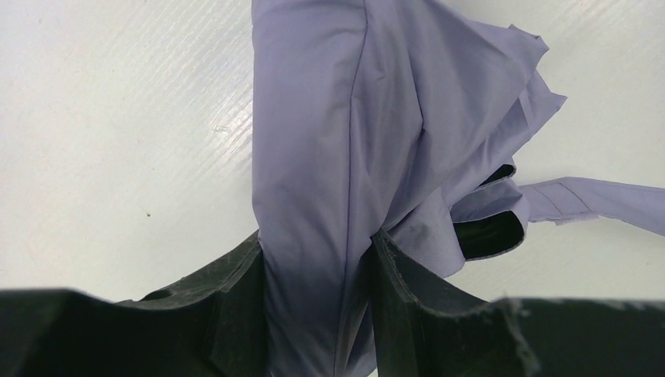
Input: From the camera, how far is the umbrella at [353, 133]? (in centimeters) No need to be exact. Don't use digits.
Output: ten centimetres
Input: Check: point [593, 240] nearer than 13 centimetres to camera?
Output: no
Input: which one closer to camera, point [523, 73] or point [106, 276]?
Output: point [523, 73]
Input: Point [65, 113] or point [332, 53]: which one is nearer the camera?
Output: point [332, 53]
